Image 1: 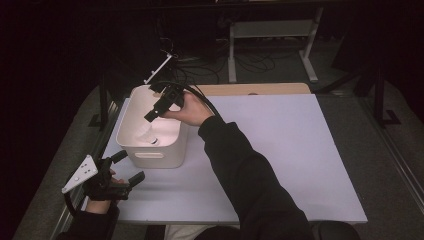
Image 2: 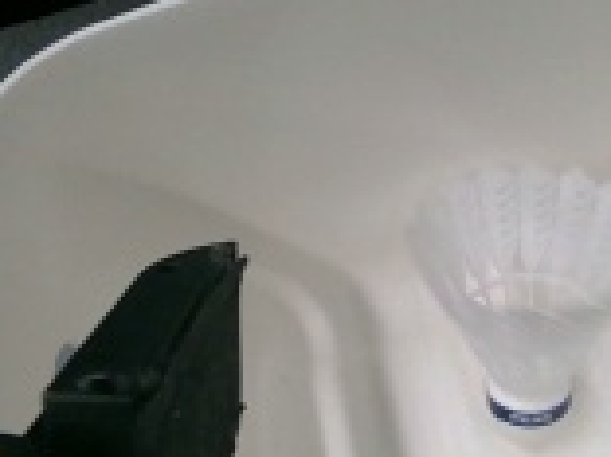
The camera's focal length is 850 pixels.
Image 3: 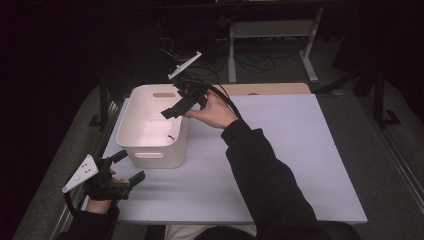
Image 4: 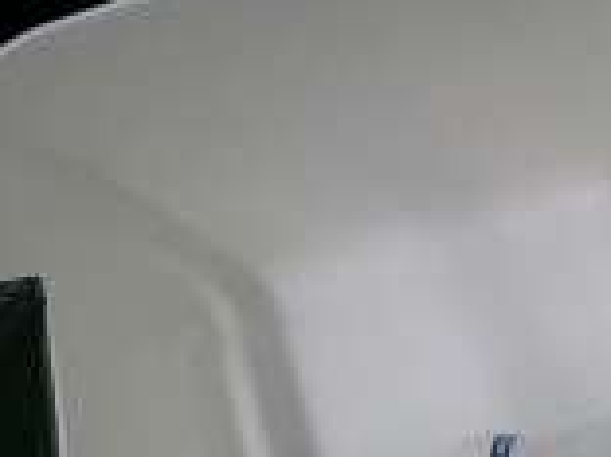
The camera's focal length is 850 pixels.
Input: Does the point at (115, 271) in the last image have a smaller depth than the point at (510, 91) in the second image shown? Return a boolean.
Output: false
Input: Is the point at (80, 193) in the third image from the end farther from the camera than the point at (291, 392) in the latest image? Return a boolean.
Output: false
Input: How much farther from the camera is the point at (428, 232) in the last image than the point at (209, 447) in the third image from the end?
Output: 25.2 cm
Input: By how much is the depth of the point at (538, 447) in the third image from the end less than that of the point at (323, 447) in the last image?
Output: 4.8 cm
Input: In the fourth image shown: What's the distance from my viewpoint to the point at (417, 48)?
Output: about 27.7 cm
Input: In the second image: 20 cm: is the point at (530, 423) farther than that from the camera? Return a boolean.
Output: true
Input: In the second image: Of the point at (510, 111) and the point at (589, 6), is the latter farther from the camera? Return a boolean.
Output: false
